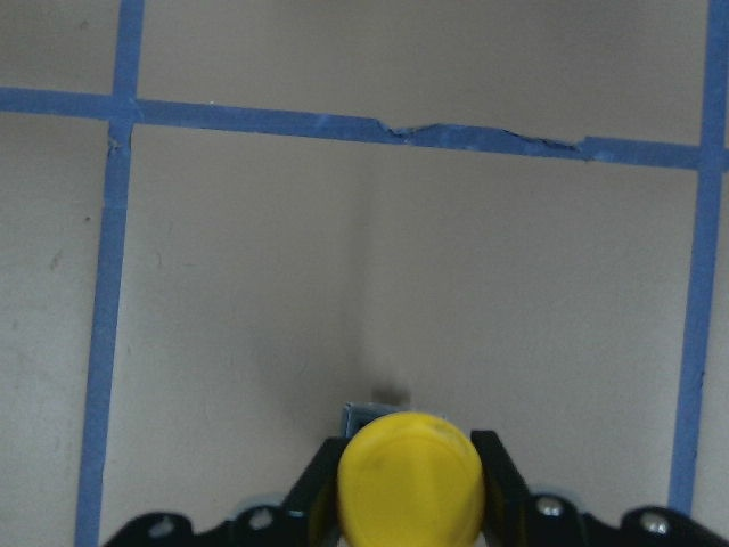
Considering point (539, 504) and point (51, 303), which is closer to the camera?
point (539, 504)

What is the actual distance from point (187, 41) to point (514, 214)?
150 millimetres

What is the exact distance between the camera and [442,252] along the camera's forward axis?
214mm

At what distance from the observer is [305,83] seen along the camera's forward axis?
0.701ft

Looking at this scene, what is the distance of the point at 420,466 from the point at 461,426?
0.085 m

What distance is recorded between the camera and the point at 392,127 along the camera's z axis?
213mm

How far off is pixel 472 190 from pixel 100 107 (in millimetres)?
155

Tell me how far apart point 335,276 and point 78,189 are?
11.1cm

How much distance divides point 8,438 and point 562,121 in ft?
0.857

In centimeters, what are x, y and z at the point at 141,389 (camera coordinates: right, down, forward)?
(-9.2, 4.7, 21.7)

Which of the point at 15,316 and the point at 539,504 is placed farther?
the point at 15,316

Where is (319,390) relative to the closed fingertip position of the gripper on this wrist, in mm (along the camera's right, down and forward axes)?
(-31, -10, 55)

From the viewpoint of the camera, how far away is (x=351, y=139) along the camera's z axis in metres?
0.214

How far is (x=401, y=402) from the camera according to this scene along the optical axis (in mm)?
215

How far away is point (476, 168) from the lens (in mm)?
213

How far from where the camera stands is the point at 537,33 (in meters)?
0.212

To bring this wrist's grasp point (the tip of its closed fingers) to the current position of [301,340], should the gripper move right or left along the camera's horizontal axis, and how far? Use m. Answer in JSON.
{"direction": "left", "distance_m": 0.038}

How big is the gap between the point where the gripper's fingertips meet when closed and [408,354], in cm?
6.0

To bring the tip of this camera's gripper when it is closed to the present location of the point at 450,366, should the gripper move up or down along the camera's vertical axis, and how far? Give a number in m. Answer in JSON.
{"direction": "up", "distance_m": 0.020}

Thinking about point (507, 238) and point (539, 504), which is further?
point (507, 238)

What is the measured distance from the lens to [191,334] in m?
0.216

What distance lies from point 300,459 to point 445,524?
99 millimetres

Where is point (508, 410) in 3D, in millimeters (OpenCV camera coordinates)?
(57, 55, 214)

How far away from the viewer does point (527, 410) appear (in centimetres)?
21.4

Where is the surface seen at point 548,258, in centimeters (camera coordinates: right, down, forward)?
(7.3, -0.6, 21.3)
